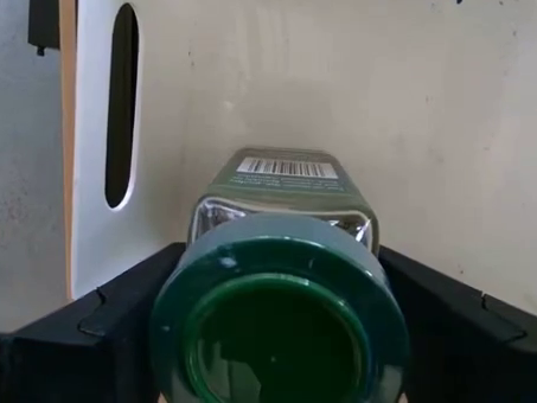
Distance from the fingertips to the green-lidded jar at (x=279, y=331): 4.8 centimeters.
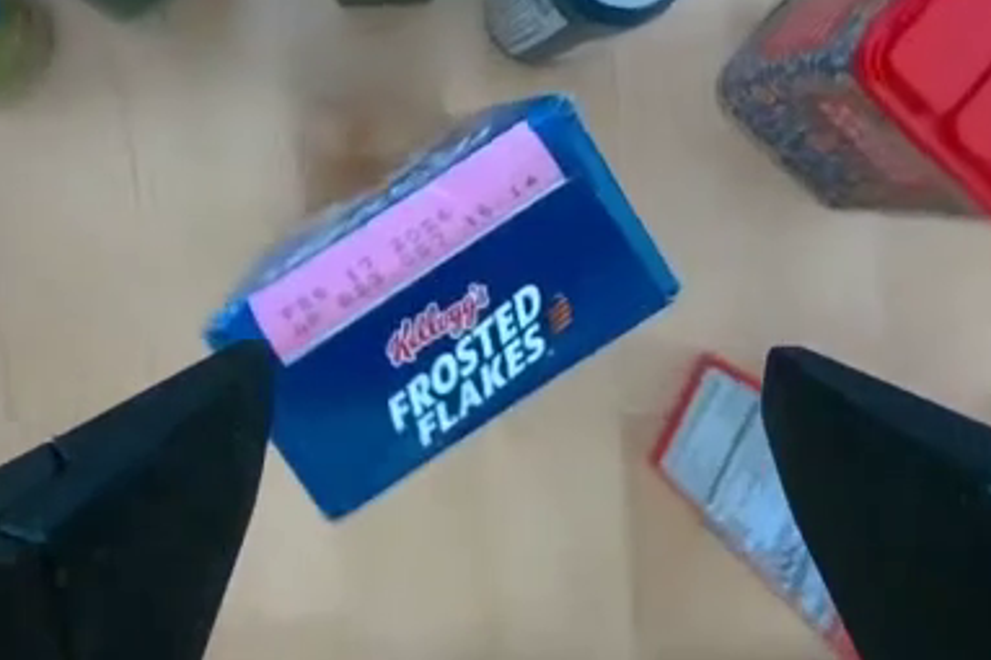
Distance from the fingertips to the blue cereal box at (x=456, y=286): 2.9 centimeters.
